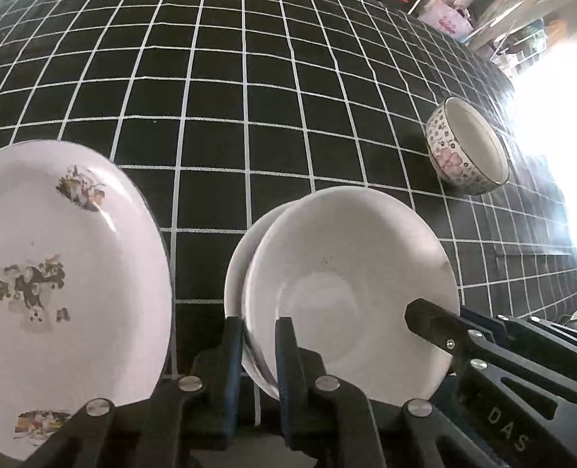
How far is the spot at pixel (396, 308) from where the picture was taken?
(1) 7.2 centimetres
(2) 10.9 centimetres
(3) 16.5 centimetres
(3)
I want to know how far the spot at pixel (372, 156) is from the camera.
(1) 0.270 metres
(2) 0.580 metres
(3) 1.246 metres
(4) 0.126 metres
(1)
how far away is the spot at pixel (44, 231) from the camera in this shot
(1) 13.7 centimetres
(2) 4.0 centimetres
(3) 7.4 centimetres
(1)
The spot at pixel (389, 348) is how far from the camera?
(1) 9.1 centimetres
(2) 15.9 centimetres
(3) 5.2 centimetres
(2)
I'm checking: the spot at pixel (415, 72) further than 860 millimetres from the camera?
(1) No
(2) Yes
(1)
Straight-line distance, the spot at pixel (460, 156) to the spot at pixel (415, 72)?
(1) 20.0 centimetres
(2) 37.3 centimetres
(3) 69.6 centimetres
(1)
